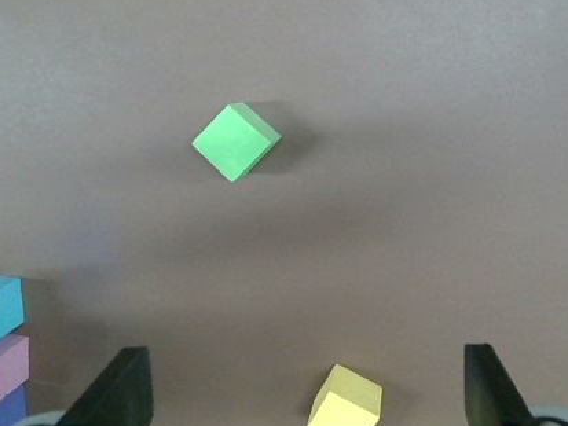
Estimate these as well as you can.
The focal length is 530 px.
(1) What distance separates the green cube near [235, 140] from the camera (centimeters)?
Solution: 54.2 cm
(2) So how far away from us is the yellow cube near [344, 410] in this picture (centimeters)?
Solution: 59.0 cm
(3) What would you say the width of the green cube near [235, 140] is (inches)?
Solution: 2.9 in
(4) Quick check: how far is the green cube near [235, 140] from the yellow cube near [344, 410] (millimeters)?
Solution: 322 mm
